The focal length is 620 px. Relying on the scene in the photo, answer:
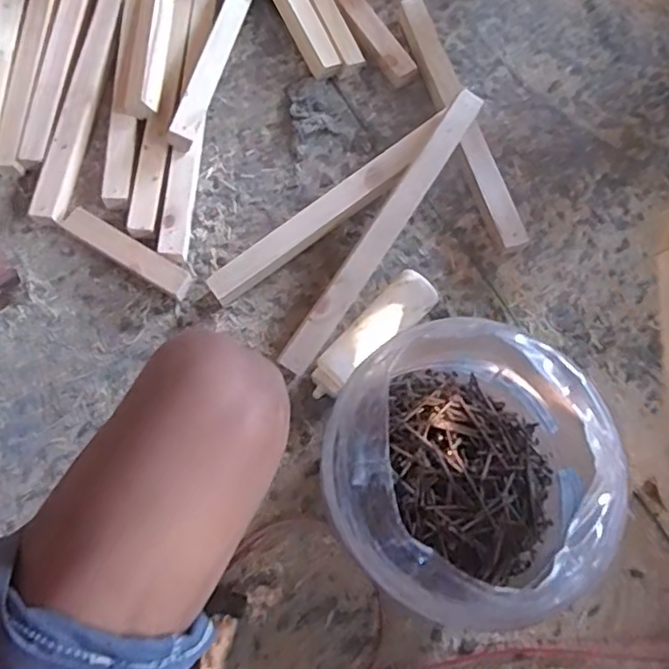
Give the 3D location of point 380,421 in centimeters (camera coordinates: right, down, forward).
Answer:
(3.6, 6.7, 50.5)

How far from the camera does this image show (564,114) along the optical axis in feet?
3.043

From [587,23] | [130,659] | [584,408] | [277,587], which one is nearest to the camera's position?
[130,659]

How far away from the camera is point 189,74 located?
0.845 m

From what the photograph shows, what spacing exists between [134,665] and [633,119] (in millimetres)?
950

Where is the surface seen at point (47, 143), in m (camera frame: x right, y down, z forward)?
(-0.409, -0.274, 0.832)

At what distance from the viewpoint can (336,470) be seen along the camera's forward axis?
517 mm

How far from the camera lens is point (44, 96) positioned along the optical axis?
2.787ft

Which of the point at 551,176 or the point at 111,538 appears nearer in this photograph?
the point at 111,538

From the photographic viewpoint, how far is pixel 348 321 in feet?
2.674

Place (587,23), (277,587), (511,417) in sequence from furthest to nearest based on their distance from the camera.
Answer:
(587,23)
(277,587)
(511,417)

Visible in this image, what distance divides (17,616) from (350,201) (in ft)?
1.971

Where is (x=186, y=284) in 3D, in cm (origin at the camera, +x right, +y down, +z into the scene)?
(-19.9, -6.9, 80.8)

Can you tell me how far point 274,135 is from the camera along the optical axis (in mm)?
894

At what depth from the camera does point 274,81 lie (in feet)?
3.001

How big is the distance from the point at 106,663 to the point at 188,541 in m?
0.077

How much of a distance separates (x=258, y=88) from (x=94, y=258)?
1.173ft

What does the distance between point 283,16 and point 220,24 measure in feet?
0.413

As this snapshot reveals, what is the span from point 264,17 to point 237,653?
0.897 metres

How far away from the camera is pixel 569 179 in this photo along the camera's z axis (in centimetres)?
89.3

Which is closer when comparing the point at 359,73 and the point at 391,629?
the point at 391,629

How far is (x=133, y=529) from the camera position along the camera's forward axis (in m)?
0.373

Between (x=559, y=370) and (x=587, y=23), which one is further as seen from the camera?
(x=587, y=23)
